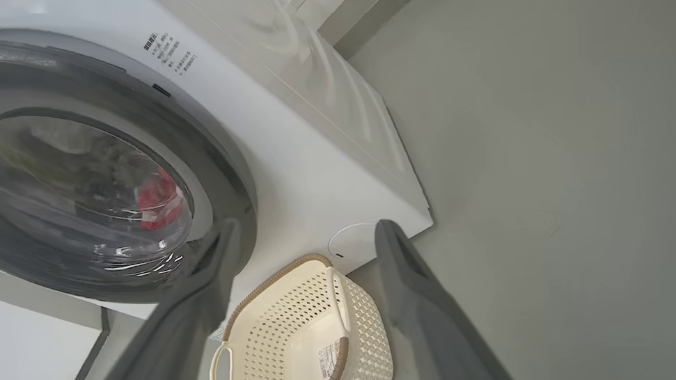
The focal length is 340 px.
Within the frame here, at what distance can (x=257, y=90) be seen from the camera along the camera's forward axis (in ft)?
1.15

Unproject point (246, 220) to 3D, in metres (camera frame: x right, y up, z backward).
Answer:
(-0.116, -0.040, -0.426)

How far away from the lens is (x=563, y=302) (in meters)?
0.41

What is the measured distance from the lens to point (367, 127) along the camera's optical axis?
559mm

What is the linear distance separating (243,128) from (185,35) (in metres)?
0.12

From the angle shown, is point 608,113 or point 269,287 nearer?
point 608,113

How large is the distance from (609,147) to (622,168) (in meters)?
0.03

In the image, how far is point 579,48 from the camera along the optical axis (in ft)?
1.82

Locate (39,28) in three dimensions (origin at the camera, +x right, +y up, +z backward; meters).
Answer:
(-0.276, 0.150, -0.274)

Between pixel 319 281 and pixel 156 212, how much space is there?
309mm

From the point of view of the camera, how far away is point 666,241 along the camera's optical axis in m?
0.38

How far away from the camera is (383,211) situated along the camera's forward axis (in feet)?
1.70

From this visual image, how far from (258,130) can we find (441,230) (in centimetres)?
33.9

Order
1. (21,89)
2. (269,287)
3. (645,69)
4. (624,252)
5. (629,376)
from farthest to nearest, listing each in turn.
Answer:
1. (269,287)
2. (645,69)
3. (624,252)
4. (629,376)
5. (21,89)

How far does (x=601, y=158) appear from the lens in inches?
18.09

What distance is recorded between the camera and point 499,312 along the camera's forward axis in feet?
1.49

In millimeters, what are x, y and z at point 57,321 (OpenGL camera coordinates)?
(-1317, -628, -1464)

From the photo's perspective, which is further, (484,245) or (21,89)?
(484,245)

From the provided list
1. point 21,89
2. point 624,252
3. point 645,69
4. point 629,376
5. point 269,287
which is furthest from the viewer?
point 269,287

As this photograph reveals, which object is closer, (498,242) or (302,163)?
(302,163)

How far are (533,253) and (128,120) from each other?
49.7 cm

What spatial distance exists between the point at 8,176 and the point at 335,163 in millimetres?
453

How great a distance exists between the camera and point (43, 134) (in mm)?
411
